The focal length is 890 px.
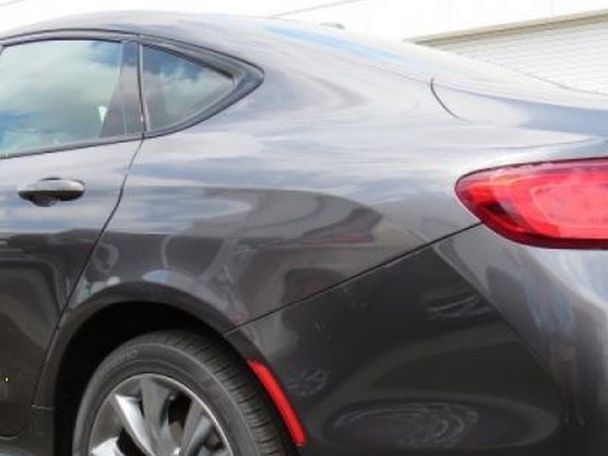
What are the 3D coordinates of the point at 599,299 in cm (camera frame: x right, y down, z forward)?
(54, 13, 161)

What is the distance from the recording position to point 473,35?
41.4 ft

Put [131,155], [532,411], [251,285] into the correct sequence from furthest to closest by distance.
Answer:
[131,155] > [251,285] > [532,411]

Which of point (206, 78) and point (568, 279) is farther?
point (206, 78)

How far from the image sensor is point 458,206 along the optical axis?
1.73m

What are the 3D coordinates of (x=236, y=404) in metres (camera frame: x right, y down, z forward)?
(-0.15, 0.40, 1.96)

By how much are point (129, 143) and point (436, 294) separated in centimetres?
108

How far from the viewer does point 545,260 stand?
1.64m

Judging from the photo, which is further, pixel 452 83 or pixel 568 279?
pixel 452 83

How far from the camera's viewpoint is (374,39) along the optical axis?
2.79 metres

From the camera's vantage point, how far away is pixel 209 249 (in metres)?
2.03

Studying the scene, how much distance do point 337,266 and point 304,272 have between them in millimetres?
80

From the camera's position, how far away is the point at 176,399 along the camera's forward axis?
2.14 metres

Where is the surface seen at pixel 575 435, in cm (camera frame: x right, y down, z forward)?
(49, 38, 158)

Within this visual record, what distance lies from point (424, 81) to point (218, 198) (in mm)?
587

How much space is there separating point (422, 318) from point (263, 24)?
4.10ft

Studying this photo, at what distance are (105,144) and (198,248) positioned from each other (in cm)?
59

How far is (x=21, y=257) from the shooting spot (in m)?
2.46

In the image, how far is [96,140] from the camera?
2.53 m

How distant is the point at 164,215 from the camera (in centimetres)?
215

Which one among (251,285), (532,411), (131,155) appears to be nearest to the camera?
(532,411)

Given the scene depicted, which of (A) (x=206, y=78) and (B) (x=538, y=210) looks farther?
(A) (x=206, y=78)

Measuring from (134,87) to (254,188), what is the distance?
0.71m
